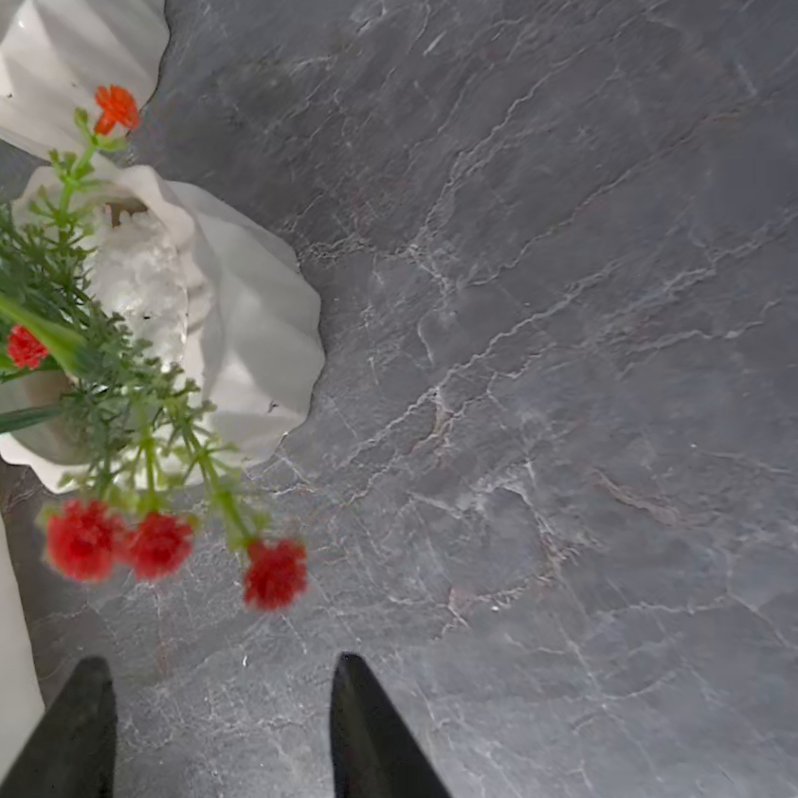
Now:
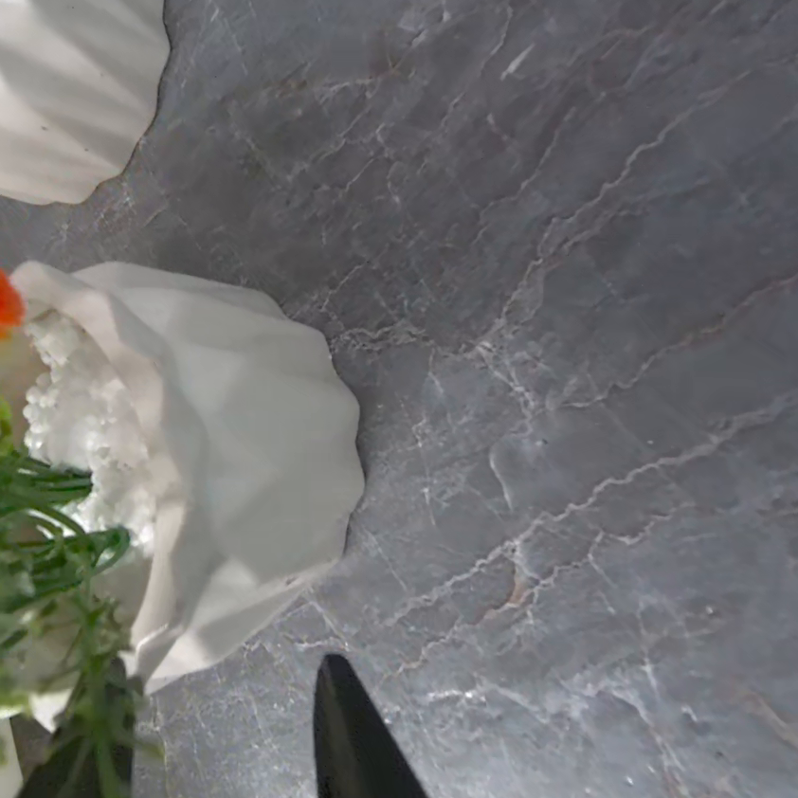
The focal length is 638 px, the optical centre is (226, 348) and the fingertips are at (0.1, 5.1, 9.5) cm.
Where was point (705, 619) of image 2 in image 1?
[565, 423]
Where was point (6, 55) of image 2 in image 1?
[52, 22]
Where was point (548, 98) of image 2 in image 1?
[455, 68]
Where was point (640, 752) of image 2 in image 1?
[524, 526]
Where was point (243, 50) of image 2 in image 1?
[229, 36]
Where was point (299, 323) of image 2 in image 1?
[277, 236]
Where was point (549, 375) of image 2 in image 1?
[458, 264]
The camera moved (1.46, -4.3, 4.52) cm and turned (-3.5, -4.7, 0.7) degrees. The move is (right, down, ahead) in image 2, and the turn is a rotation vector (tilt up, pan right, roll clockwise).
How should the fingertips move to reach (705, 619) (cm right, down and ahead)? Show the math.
In image 1: (565, 423)
Lens distortion: small
With the camera's turn undone = (565, 423) rotated by (3.5, 4.7, -0.7) degrees = (634, 382)
Disparity in y = 382 − 619 = -237 px
Pixels from centre = 382 − 348 = 34 px
Depth = (focal length × move down − pixels from centre × move ahead) ÷ disparity = (638 × (-4.3) − 34 × 4.52) ÷ (-237) = (-2743.4 − 153.68) ÷ (-237) = -2897.08 ÷ (-237) = 12.2 cm
Right of the camera ≈ 9.2 cm
Down from the camera ≈ 4.9 cm
Offset = (right, down, depth) − fingertips = (9.2, 4.9, 12.2) − (0.1, 5.1, 9.5) = (9.1, -0.2, 2.7) cm
Between the fingers? no
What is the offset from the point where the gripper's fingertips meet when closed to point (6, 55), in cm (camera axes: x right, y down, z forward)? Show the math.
In image 1: (52, 22)
Lens distortion: small
With the camera's turn undone = (52, 22) rotated by (3.5, 4.7, -0.7) degrees = (98, -20)
Disparity in x = 98 − 6 = 92 px
Pixels from centre = 98 − 226 = -128 px
Depth = (focal length × move right − pixels from centre × move ahead) ÷ disparity = (638 × 1.46 − (-128) × 4.52) ÷ 92 = (931.48 − (-578.56)) ÷ 92 = 1510.04 ÷ 92 = 16.4 cm
Right of the camera ≈ -5.7 cm
Down from the camera ≈ -7.0 cm
Offset = (right, down, depth) − fingertips = (-5.7, -7.0, 16.4) − (0.1, 5.1, 9.5) = (-5.8, -12.1, 6.9) cm
Between the fingers? no
